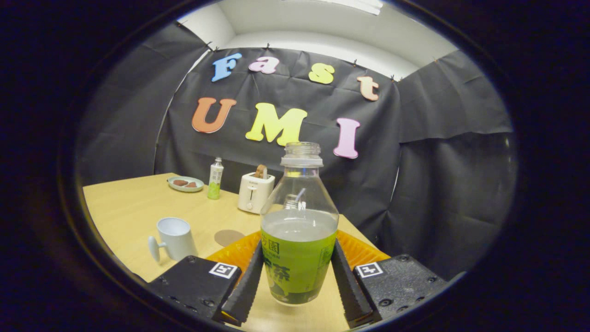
Guess how far the round brown coaster at pixel <229, 237> is from the lens.
approx. 35.0cm

Give the depth of the small capped bottle at pixel <215, 178> relative to the camera.
approx. 61.6cm

Work out how far the spot at pixel <383, 247> is from the camera's viewpoint.
approx. 75.4cm

I'd like the distance from the camera to the white toaster at pixel <255, 191>.
approx. 57.6cm

Need depth of the spot at pixel <415, 170> from the camera.
approx. 71.4cm

The white toaster at pixel <255, 191> from the orange ribbed mat at pixel <364, 251>, distance?
approx. 54.1cm

need distance the small capped bottle at pixel <215, 178> to the round brown coaster at pixel <229, 237>
approx. 37.2cm

